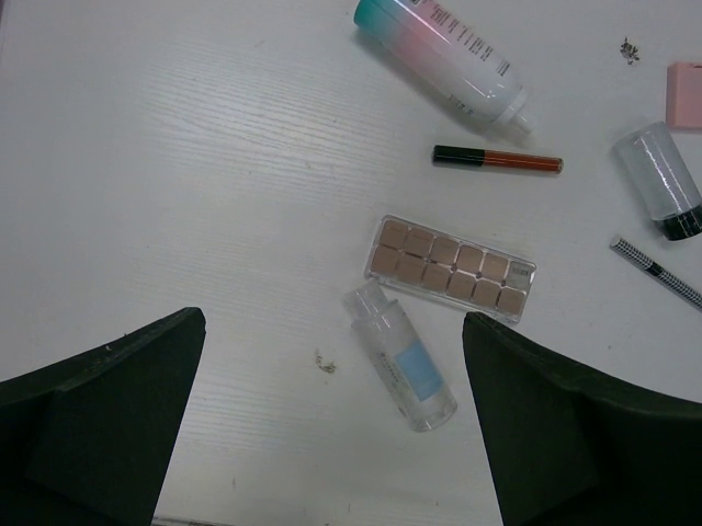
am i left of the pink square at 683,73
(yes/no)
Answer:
yes
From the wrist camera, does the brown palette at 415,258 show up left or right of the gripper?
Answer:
right
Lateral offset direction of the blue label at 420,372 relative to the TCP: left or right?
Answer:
right
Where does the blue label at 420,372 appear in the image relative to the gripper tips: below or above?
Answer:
below
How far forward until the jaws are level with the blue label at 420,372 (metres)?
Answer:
approx. 0.055 meters
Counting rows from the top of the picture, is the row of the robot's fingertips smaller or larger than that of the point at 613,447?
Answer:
smaller
